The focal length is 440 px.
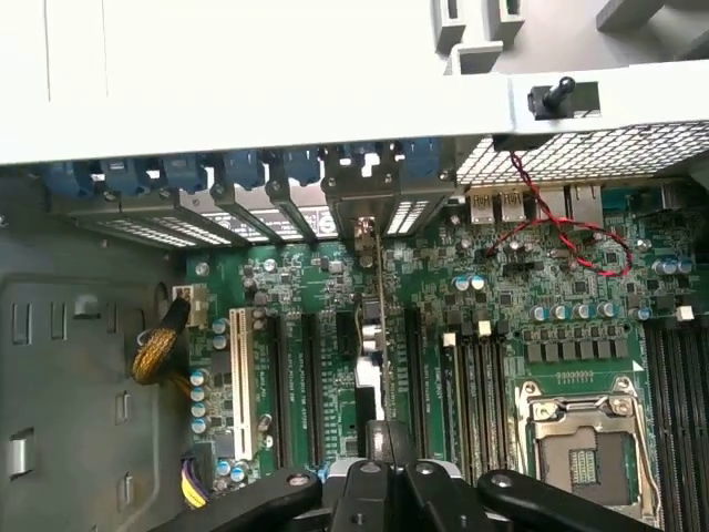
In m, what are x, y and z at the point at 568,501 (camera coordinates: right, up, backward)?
(0.046, -0.049, -0.092)

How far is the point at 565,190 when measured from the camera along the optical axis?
241 mm

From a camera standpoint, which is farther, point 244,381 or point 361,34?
point 361,34

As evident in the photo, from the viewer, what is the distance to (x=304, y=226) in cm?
22.1

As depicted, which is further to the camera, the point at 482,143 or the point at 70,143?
the point at 482,143

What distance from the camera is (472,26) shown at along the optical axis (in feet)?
0.94

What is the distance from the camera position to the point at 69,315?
0.17 meters

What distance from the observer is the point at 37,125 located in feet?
0.39

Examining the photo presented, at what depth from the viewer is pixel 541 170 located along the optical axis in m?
0.21

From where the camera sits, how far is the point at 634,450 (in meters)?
0.25

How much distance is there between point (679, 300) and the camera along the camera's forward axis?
261 millimetres

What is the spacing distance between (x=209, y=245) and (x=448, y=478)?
201mm

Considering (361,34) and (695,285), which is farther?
(361,34)

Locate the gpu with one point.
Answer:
(382,320)

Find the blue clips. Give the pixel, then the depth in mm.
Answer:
(233, 166), 147 mm

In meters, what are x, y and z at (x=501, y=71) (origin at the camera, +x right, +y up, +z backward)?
(0.098, 0.133, -0.288)

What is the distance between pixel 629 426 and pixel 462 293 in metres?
0.12

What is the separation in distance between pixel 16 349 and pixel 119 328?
0.06 metres

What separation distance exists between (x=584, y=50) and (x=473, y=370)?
0.23 metres
